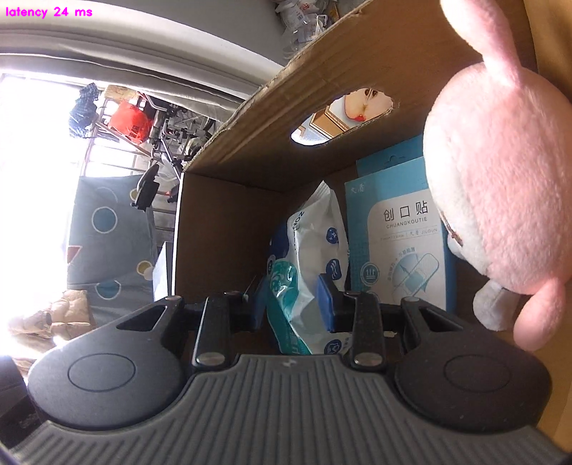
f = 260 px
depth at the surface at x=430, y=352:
5.2 cm.
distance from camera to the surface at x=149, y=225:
191.6 cm.
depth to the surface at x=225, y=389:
4.5 cm.
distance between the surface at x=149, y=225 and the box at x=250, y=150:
202.6 cm.
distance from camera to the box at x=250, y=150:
20.4 cm.
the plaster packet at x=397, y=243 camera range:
17.0 cm.
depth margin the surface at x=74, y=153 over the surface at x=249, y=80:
46.8 cm.
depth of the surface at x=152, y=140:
156.1 cm.
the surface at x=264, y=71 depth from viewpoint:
119.3 cm.
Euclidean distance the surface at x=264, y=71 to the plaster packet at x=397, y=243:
128.1 cm.
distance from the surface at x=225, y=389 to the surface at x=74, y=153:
255.5 cm.
